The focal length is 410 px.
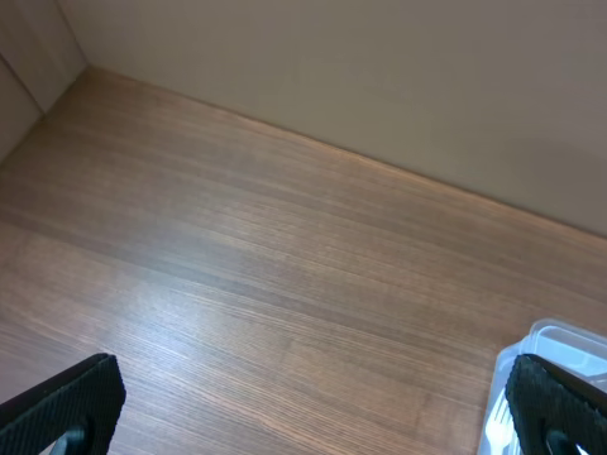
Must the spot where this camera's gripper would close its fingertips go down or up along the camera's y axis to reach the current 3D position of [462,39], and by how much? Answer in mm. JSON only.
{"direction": "up", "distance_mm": 216}

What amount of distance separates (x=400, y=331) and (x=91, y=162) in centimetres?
48.7

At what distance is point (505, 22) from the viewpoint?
359 mm

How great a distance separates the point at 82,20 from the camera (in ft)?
1.95

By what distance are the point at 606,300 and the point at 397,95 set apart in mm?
378

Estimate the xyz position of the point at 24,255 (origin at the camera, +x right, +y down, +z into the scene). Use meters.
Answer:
(-0.356, 0.036, 0.534)

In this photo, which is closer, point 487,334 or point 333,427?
point 333,427

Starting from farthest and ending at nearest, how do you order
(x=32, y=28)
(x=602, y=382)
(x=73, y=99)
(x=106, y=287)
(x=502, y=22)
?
(x=73, y=99) → (x=32, y=28) → (x=106, y=287) → (x=602, y=382) → (x=502, y=22)

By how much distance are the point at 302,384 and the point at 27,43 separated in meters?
0.58

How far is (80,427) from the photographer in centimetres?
8.2

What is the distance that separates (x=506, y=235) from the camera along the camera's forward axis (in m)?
0.55

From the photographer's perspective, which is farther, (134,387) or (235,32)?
(235,32)

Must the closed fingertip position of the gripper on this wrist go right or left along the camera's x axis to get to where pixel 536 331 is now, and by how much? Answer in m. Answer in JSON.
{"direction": "right", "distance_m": 0.231}

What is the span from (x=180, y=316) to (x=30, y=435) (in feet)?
1.48

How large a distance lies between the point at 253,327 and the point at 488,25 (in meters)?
0.40

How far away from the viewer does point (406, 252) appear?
0.54 meters

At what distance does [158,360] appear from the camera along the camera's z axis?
18.76 inches

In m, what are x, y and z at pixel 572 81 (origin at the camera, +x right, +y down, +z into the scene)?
(0.258, -0.140, 0.381)

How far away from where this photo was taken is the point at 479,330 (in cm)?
49.4

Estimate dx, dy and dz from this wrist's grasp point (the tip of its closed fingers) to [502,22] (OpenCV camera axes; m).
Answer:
(0.177, -0.219, 0.265)

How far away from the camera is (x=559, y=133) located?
437mm

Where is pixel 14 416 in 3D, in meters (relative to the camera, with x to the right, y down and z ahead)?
(-0.046, 0.030, 0.066)

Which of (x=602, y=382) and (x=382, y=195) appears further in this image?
(x=382, y=195)

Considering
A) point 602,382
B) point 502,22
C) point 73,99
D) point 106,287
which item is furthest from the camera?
point 73,99

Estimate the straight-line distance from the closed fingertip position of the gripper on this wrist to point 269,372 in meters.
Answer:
0.40

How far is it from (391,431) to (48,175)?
0.56 metres

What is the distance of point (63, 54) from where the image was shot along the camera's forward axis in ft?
2.07
